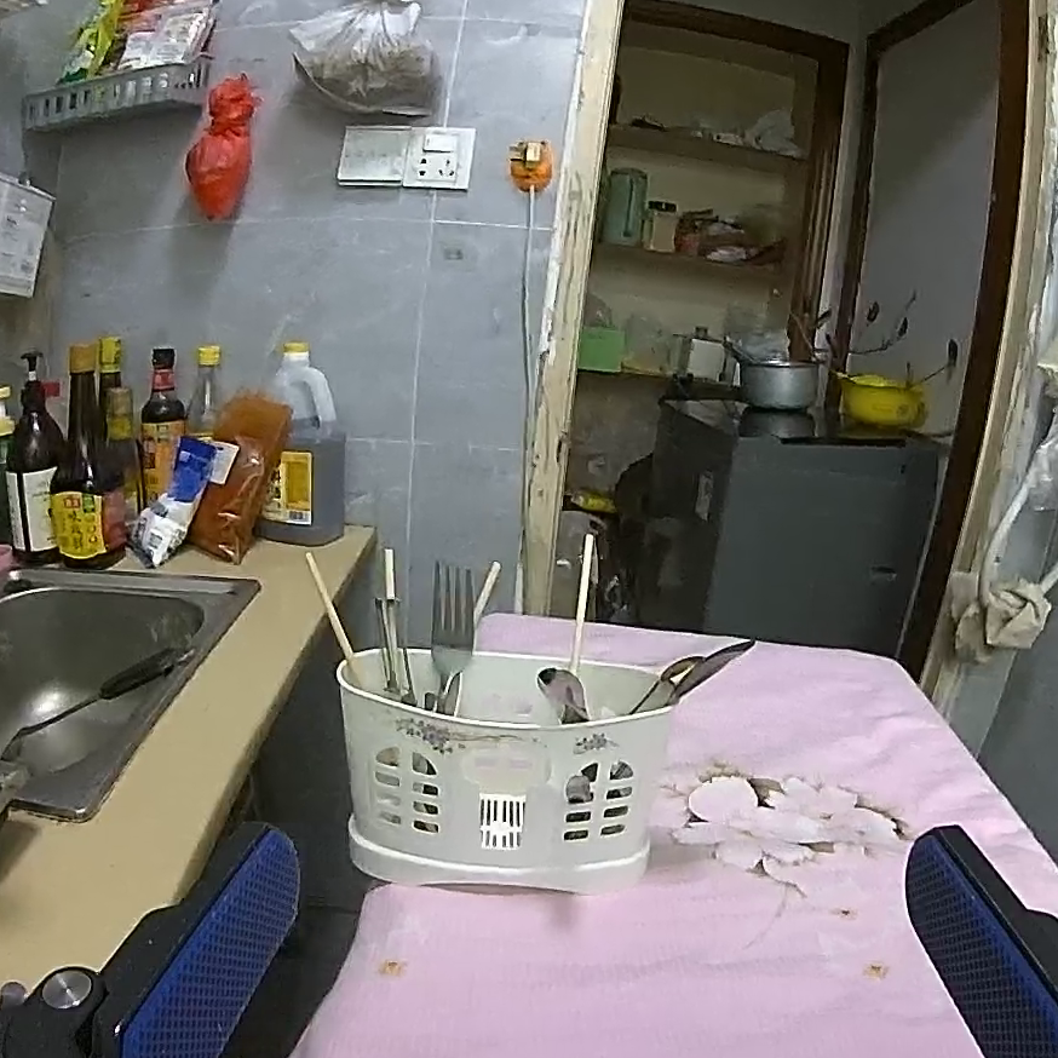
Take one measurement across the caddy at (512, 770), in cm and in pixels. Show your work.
True span: about 17.5 cm
Opposite edges: (347, 762), (659, 778)
Apparent span = sqrt((659 - 347)^2 + (778 - 762)^2) = 312 px
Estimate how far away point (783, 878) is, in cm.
44.7
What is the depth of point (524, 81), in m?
0.761
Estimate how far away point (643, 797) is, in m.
0.417
